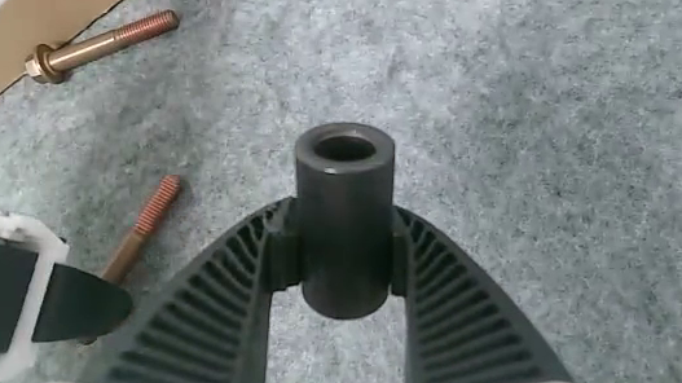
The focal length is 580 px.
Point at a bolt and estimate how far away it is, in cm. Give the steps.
Pixel: (48, 65)
Edge pixels: (25, 69), (174, 29)
Size in pixels = √((174 − 25)² + (69 − 29)²) = 154 px
True size ≈ 7.2 cm
Distance from the camera = focal length × true size / size in pixels = 580 × 7.2 / 154 = 27.1 cm
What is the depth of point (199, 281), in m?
0.10
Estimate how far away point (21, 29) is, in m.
0.28
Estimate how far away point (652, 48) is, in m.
0.22
